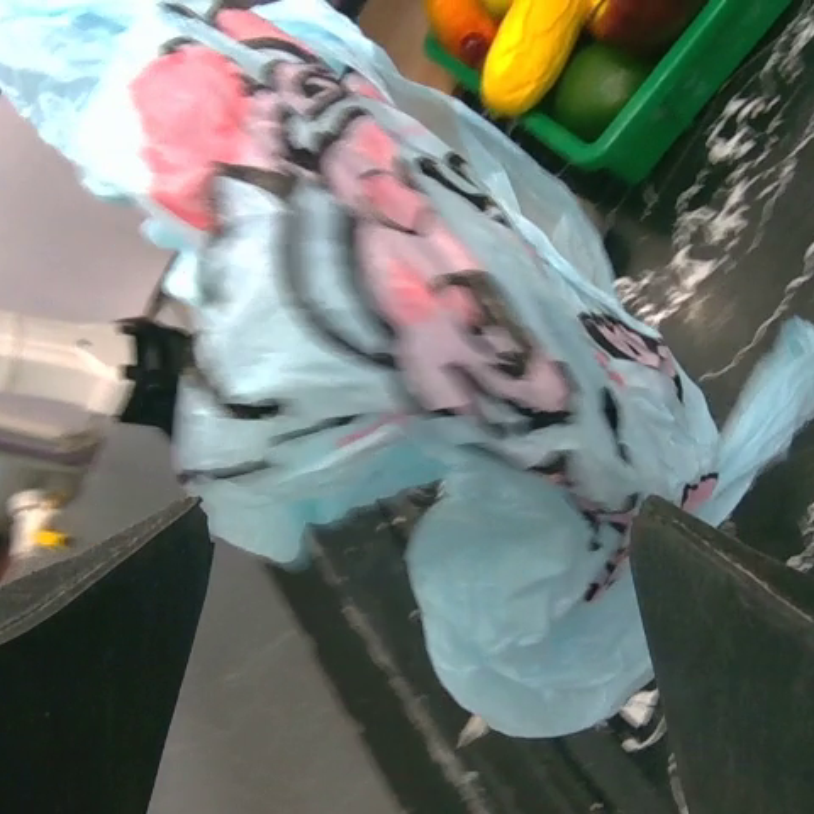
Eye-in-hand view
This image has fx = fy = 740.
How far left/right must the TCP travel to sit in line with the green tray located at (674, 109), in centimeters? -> right by 16.2
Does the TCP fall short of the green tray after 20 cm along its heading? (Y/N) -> Y
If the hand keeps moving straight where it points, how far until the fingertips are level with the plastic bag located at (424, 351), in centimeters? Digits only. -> 3.6
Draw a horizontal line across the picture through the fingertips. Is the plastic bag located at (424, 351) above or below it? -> above
